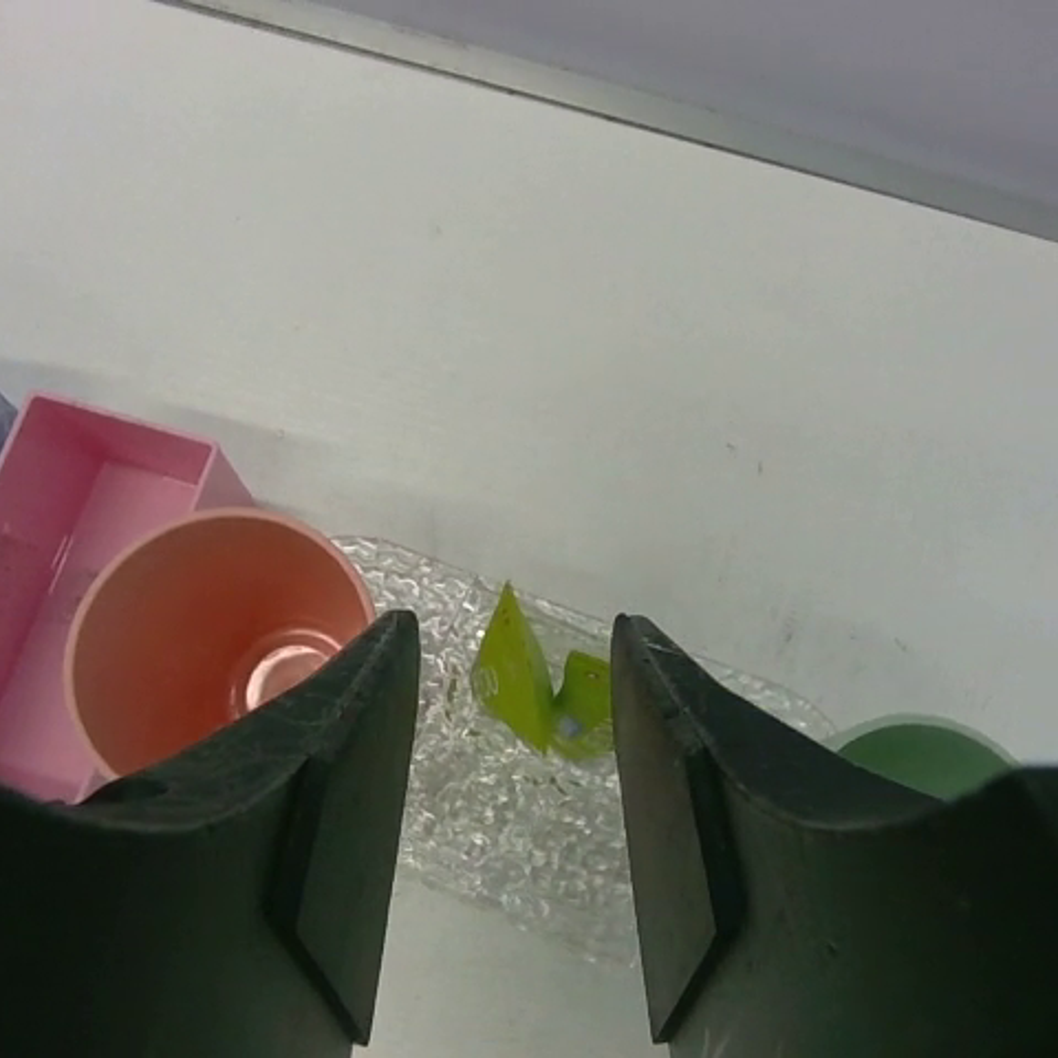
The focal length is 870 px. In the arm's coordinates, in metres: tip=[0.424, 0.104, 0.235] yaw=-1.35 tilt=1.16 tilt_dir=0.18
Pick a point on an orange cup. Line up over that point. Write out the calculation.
Orange cup: pixel (232, 605)
Where the gripper would land: (472, 727)
Gap right in the image ≈ -0.091 m
Gap up in the image ≈ 0.039 m
Image right, in the arm's axes = (cos(yaw), sin(yaw)) = (cos(-1.35), sin(-1.35)) = (0.219, -0.976)
Image up, in the arm's axes = (-sin(yaw), cos(yaw)) = (0.976, 0.219)
Move = gap right × image right + gap up × image up = -0.091 × (0.219, -0.976) + 0.039 × (0.976, 0.219) = (0.018, 0.097) m
Goal = tip + move = (0.424, 0.104) + (0.018, 0.097) = (0.442, 0.201) m
Distance to move = √(0.018² + 0.097²) = 0.099 m
Already lined up (within 0.02 m)? 0.099 ≥ 0.02, so no
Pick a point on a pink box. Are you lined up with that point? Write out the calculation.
Pink box: pixel (84, 483)
Where the gripper would land: (472, 727)
Gap right in the image ≈ -0.169 m
Gap up in the image ≈ 0.099 m
Image right, in the arm's axes = (cos(yaw), sin(yaw)) = (cos(-1.35), sin(-1.35)) = (0.219, -0.976)
Image up, in the arm's axes = (-sin(yaw), cos(yaw)) = (0.976, 0.219)
Move = gap right × image right + gap up × image up = -0.169 × (0.219, -0.976) + 0.099 × (0.976, 0.219) = (0.060, 0.187) m
Goal = tip + move = (0.424, 0.104) + (0.060, 0.187) = (0.484, 0.291) m
Distance to move = √(0.060² + 0.187²) = 0.196 m
Lined up (within 0.02 m)? 0.196 ≥ 0.02, so no
